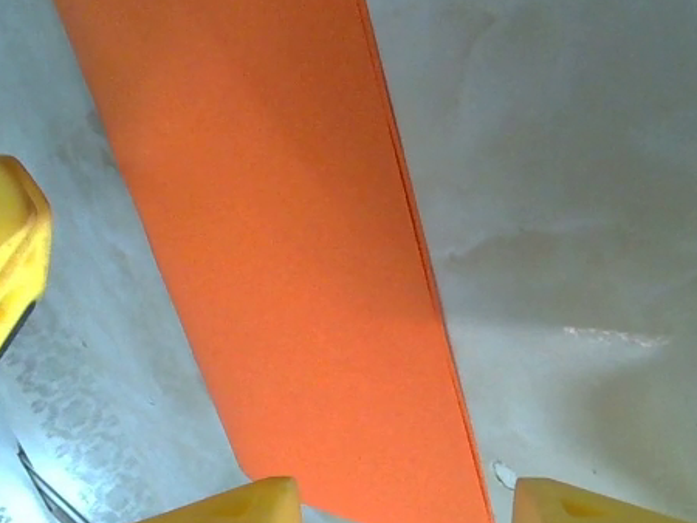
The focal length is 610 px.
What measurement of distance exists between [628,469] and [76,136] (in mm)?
174

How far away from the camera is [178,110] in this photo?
14.1cm

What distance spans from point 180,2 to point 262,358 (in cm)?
8.7

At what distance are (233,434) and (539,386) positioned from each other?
0.430ft

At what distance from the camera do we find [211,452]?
0.23 meters

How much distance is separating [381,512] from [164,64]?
0.12m

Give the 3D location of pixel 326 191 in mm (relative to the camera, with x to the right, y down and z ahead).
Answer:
(-4, -13, 115)

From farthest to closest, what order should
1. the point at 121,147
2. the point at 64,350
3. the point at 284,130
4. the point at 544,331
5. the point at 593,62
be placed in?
the point at 64,350, the point at 121,147, the point at 284,130, the point at 544,331, the point at 593,62

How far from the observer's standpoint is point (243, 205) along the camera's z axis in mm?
138

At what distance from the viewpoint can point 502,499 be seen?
0.379 ft

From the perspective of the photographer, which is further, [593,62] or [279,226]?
[279,226]

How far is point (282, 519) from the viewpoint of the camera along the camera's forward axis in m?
0.08

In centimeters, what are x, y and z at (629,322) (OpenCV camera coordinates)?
(3.8, 0.8, 8.0)

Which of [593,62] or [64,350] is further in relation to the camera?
[64,350]

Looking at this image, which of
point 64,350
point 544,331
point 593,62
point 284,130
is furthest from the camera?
point 64,350

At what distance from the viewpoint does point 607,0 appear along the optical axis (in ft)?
0.22

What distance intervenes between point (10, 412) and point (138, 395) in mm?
391

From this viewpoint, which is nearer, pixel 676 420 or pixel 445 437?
pixel 676 420

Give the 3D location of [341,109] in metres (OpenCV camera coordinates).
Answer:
(-0.001, -0.026, 0.104)

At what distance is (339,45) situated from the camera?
98 millimetres

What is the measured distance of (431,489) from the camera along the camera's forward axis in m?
0.13

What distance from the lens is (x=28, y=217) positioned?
4.82 inches

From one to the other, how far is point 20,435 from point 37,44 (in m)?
0.51
